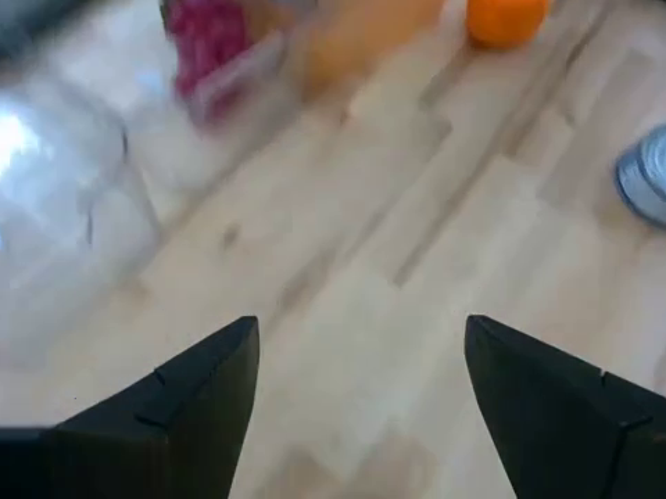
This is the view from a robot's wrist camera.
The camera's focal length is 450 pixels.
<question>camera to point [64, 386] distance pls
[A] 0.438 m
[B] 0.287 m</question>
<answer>[B] 0.287 m</answer>
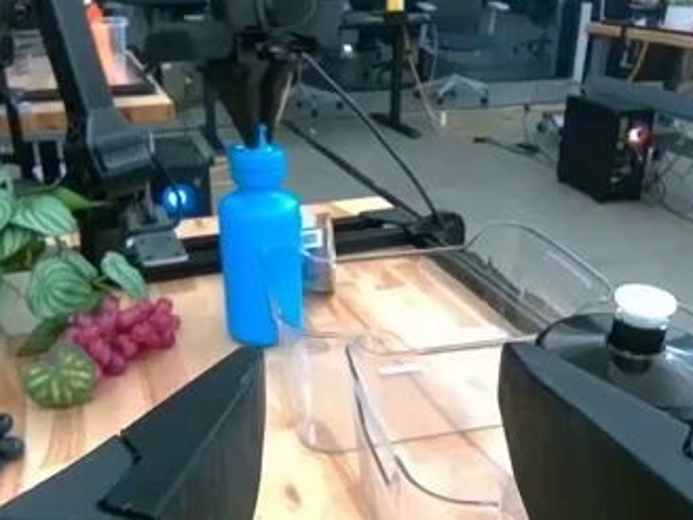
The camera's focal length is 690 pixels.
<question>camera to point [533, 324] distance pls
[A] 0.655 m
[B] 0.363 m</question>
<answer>[A] 0.655 m</answer>
